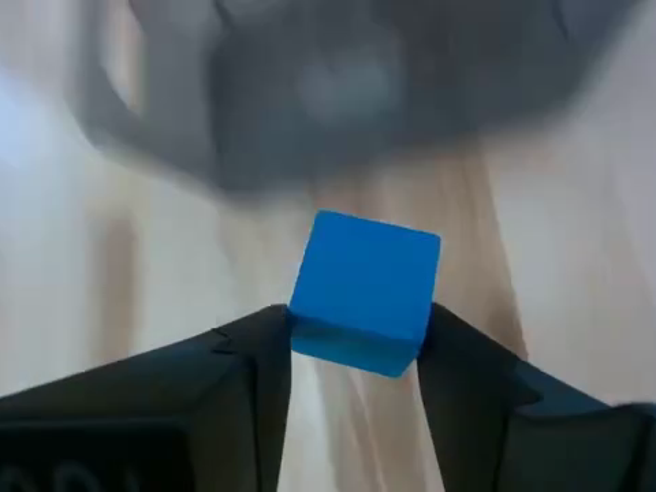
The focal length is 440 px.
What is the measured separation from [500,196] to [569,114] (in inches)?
1.67

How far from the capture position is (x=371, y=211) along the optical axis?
0.623 feet

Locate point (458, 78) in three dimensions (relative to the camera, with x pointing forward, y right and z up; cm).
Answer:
(19.5, 5.6, 7.2)

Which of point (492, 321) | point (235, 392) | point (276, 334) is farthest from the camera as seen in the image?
point (492, 321)

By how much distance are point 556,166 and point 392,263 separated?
11.1cm

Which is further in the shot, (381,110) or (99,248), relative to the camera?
(99,248)

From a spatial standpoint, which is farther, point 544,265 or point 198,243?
point 198,243

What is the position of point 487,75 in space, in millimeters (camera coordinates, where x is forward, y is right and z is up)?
(192, 67, 72)

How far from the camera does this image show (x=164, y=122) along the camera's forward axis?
230 millimetres

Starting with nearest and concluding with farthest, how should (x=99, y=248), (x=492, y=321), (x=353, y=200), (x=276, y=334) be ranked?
1. (x=276, y=334)
2. (x=492, y=321)
3. (x=353, y=200)
4. (x=99, y=248)

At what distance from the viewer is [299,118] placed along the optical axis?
209 mm

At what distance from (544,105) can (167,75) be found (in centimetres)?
18.7

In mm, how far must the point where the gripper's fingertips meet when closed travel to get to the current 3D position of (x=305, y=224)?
92

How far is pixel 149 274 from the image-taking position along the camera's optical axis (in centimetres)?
21.0

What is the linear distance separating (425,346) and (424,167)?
0.113m

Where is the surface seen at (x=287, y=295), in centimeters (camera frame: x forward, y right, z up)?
(19.0, -1.8, -2.1)

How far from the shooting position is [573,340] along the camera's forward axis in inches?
6.28

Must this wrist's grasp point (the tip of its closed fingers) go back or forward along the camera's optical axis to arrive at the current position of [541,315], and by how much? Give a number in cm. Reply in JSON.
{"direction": "forward", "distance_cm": 5.4}

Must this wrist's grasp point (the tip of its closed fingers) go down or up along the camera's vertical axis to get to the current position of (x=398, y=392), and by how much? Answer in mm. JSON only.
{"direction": "down", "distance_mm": 36}

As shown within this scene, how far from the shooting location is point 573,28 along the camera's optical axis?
18.8 centimetres

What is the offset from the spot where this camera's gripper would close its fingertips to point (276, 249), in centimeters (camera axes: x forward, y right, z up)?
(8.7, -2.8, 1.9)

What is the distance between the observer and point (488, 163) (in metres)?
0.183

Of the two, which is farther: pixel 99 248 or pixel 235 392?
pixel 99 248

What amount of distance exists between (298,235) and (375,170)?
0.144 ft

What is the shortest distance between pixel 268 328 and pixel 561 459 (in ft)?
0.182

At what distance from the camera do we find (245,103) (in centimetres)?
21.9

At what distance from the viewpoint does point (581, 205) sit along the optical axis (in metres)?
0.170
